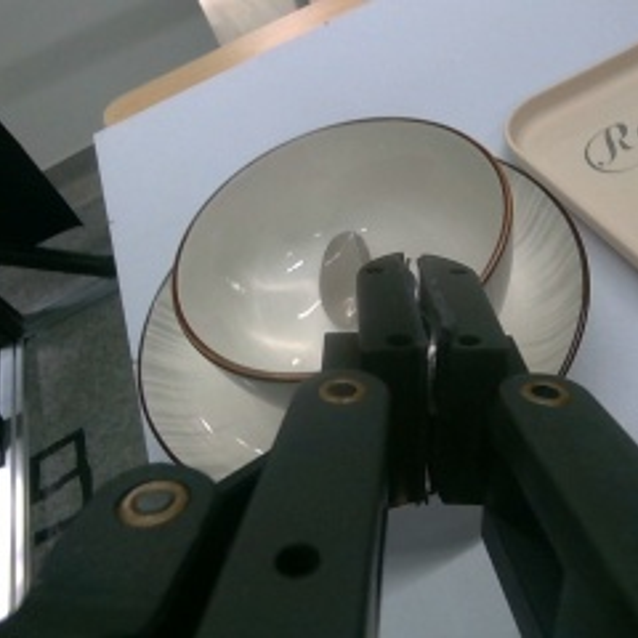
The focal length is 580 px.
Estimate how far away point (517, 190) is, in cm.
24.4
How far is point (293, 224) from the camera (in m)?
0.231
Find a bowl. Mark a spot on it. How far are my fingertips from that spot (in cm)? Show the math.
Where the fingertips would meet: at (397, 294), depth: about 10.8 cm
Bowl: at (378, 187), depth: about 22.6 cm
Ahead = object depth - fingertip depth = 22.6 - 10.8 = 11.8 cm
Right of the fingertips: about -0.2 cm
Down from the fingertips: about -4.7 cm
Total distance = sqrt(ahead^2 + right^2 + down^2) = sqrt(11.8^2 + (-0.2)^2 + (-4.7)^2) = 12.7 cm
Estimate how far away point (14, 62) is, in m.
1.527
